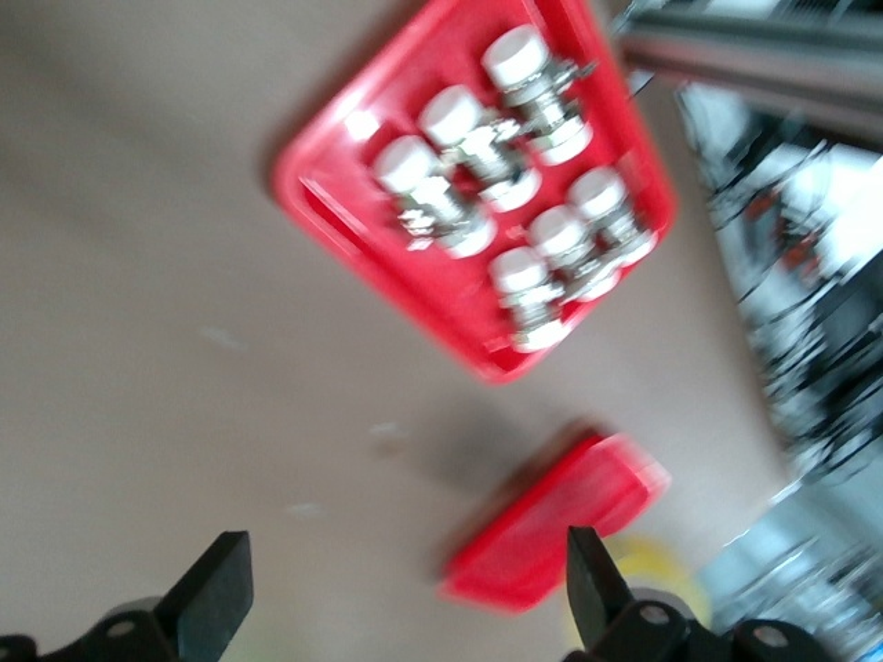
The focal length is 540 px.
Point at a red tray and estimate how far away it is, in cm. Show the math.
Position in the image: (329, 192)
Endpoints: (378, 289), (610, 54)
Size in the image = √((610 - 378)² + (289 - 54)²) = 330 px
Physical size ≈ 26.1 cm
Distance from the camera = focal length · physical size / size in the image = 540 · 26.1 / 330 = 42.7 cm
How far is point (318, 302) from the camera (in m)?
0.453
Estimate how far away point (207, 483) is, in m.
0.506
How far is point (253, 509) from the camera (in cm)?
54.9
